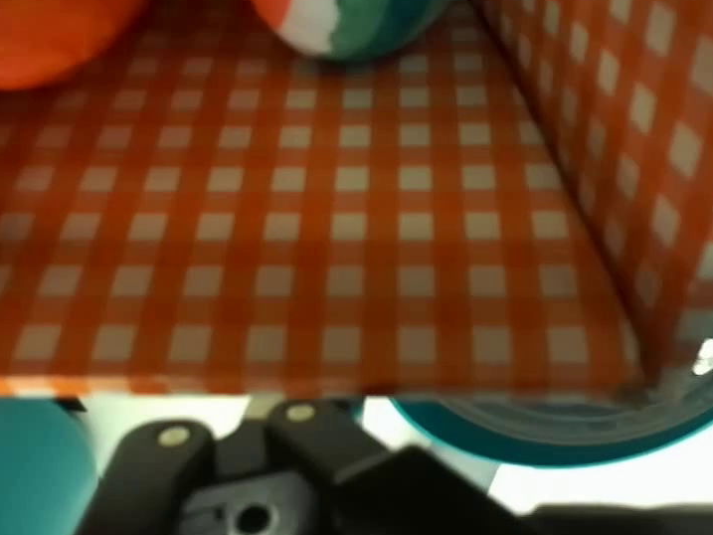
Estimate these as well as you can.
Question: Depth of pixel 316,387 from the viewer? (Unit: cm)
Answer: Estimated at 9.6 centimeters.

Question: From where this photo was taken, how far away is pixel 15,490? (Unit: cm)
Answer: I'd say 23.3 centimeters.

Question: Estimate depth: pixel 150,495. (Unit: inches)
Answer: 3.9 inches.

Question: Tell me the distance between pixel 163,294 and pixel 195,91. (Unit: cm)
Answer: roughly 5.1 centimeters

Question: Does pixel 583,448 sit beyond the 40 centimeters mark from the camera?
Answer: nope

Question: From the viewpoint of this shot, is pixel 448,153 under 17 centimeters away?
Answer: yep

